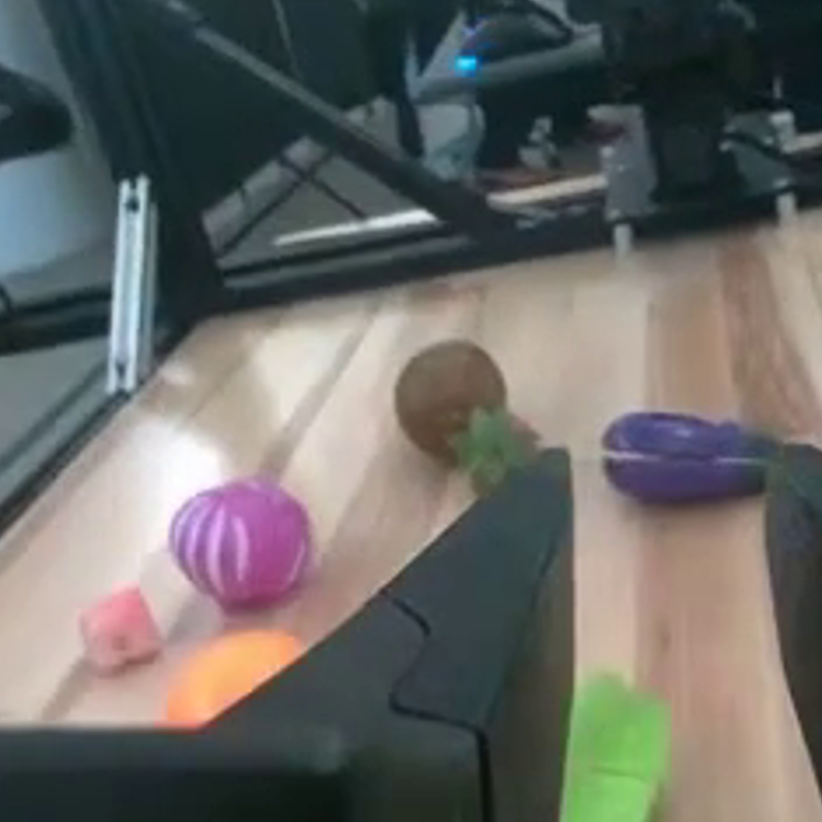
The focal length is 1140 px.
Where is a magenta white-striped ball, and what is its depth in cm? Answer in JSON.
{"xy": [236, 526], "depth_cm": 42.8}
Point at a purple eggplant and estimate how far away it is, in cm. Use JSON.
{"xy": [687, 459], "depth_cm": 44.0}
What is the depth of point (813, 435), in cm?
47.6
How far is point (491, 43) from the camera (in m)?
1.18
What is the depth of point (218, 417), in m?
0.63
